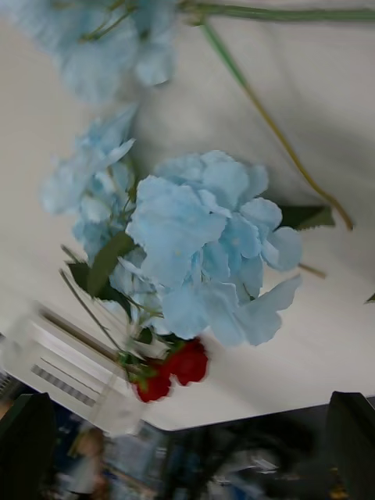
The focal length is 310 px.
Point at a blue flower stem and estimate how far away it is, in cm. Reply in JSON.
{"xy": [208, 30], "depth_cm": 20.9}
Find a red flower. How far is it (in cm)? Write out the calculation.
Position in the image: (193, 360)
Opposite edges: (175, 376), (205, 351)
Size in pixels = √((205 − 175)² + (376 − 351)²) = 39 px
Real size ≈ 6.4 cm
Depth = focal length × real size ÷ size in pixels = 310 × 6.4 ÷ 39 = 50.9 cm
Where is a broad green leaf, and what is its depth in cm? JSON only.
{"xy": [81, 273], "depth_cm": 38.9}
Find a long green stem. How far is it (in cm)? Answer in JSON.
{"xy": [201, 9], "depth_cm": 20.3}
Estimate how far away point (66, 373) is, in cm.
89.6
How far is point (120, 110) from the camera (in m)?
0.28
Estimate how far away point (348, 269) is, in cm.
30.5
